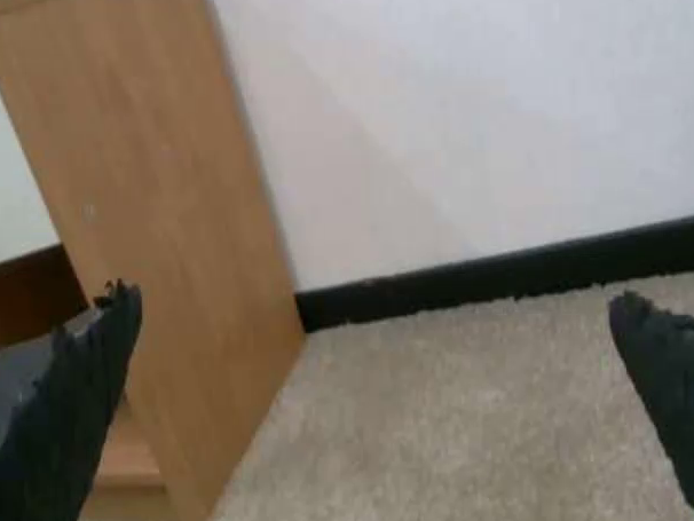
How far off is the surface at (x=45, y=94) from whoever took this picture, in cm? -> 49.6
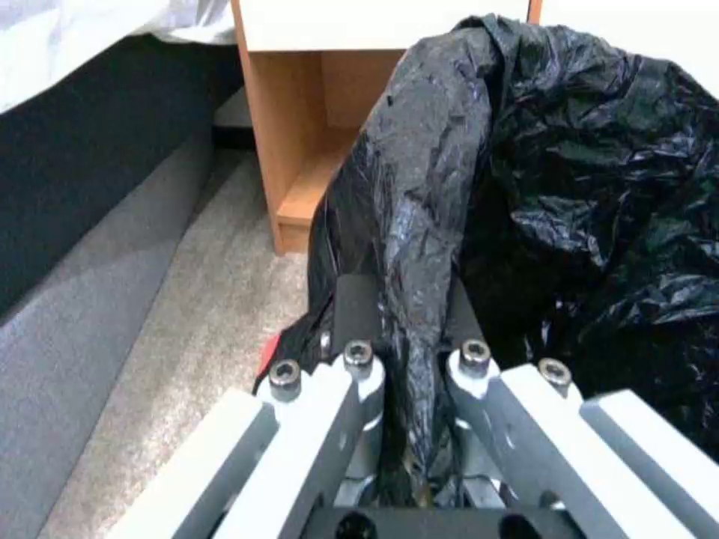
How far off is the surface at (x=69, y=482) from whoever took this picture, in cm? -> 42.9
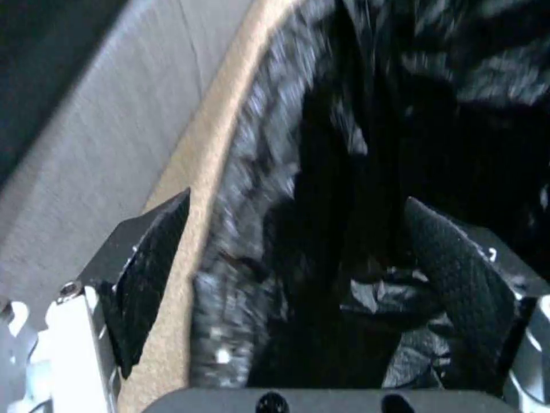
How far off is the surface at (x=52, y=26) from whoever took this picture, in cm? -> 25.6
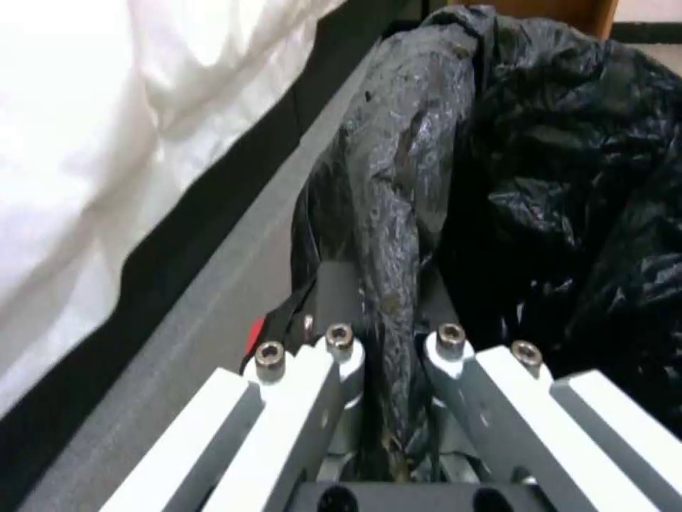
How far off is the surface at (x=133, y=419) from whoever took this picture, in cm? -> 30.9
